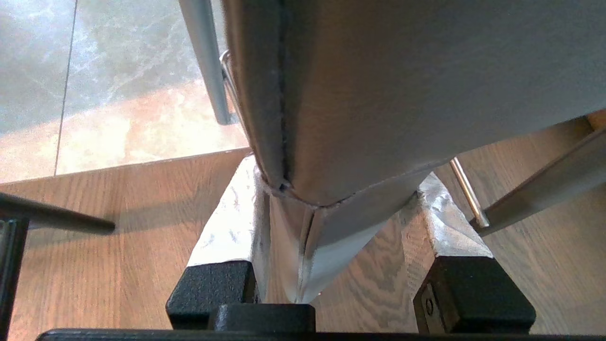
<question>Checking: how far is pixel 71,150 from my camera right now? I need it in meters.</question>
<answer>Depth: 0.618 m.</answer>
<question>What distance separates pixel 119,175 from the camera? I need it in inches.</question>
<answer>Its depth is about 24.0 in.</answer>
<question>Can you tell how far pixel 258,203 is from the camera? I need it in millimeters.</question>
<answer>I'd estimate 92 mm.</answer>
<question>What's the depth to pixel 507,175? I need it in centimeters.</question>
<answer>About 69.5 cm.</answer>
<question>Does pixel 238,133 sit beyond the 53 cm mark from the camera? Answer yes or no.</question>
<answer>Yes</answer>
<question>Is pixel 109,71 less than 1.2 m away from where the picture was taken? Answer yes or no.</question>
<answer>Yes</answer>
